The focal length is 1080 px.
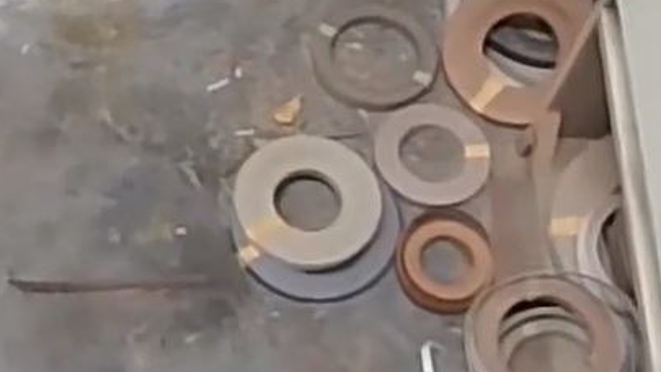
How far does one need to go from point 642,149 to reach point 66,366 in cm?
86.9

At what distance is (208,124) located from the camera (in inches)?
72.07

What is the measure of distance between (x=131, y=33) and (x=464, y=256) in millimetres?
722

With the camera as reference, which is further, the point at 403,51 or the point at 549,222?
the point at 403,51

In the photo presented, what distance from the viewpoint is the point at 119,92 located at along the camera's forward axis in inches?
73.39

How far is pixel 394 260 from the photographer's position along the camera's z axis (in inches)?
67.24

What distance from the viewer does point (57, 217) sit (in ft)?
5.53

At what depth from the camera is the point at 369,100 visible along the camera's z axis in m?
1.88

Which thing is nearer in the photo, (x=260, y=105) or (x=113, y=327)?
(x=113, y=327)

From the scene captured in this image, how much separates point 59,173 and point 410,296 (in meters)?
0.60

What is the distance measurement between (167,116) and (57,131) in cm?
18.8

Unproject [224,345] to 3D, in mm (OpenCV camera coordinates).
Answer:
(-162, 243, 1625)

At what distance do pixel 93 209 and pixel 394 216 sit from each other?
0.48 m

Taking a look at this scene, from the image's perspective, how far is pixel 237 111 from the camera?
72.68 inches

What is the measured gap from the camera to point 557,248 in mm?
1710

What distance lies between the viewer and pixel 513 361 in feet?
5.52

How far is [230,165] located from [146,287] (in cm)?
25.9

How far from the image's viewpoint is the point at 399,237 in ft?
5.64

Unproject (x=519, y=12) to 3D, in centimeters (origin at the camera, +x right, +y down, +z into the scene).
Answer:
(32.5, -30.0, 192.1)

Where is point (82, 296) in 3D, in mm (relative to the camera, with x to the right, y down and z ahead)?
(-384, 170, 1632)
